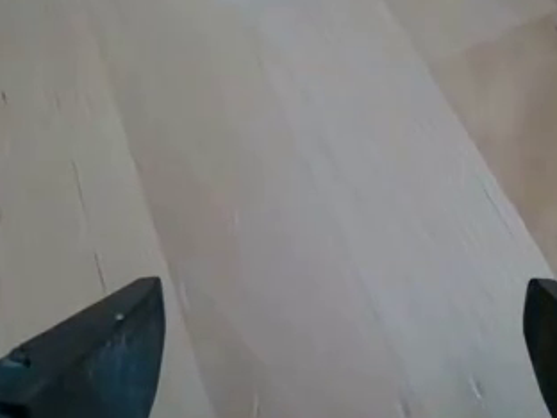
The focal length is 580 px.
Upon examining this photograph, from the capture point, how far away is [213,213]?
0.541 feet

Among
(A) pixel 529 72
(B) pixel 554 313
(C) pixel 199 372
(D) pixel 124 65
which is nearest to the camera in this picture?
(B) pixel 554 313

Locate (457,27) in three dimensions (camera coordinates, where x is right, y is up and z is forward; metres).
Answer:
(0.056, 0.057, 0.179)

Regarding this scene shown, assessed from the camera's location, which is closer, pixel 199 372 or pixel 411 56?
pixel 199 372

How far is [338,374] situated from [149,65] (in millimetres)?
115

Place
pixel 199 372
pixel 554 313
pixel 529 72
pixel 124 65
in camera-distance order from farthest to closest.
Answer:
pixel 124 65
pixel 529 72
pixel 199 372
pixel 554 313

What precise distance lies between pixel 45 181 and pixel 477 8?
0.475 ft

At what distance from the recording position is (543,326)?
0.331 ft

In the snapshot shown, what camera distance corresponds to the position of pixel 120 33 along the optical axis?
7.79 inches

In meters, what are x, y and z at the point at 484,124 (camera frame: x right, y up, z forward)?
(0.059, 0.024, 0.164)

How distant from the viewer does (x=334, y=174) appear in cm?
16.4

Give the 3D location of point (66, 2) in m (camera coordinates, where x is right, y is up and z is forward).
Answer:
(-0.075, 0.073, 0.208)

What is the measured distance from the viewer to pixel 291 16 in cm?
19.0

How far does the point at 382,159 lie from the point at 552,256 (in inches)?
2.03

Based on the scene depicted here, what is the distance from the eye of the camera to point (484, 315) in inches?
5.61

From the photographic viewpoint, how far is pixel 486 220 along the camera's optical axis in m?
0.152

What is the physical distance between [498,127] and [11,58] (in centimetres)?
16.1

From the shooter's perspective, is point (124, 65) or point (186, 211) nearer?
point (186, 211)

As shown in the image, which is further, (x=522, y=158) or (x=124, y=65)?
(x=124, y=65)

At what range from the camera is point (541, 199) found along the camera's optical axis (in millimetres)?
153

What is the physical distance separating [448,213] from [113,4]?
0.446 ft

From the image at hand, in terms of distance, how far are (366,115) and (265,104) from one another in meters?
0.031

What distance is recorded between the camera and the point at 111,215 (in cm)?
16.9
